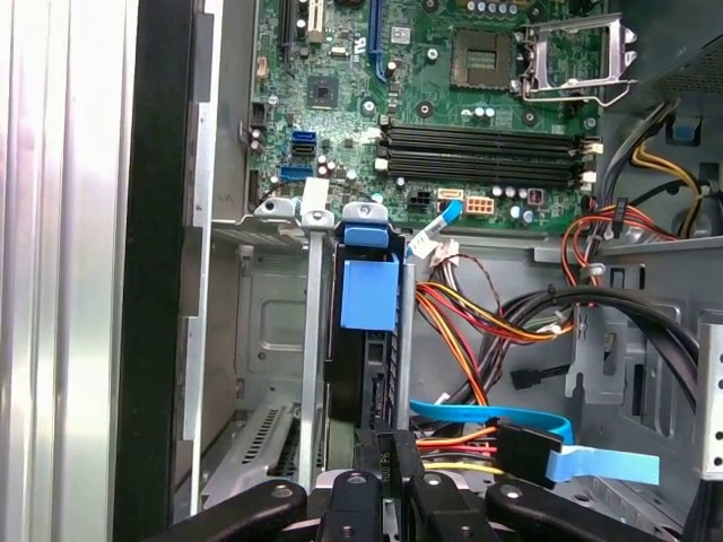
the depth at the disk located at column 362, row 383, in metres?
Somewhere near 0.178m.

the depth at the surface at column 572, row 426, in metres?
Somewhere near 0.333m.

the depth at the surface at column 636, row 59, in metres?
Somewhere near 0.294m.

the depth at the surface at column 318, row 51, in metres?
Somewhere near 0.313m.

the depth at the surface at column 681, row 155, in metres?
Somewhere near 0.334m.

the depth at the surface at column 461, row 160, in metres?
Somewhere near 0.313m.

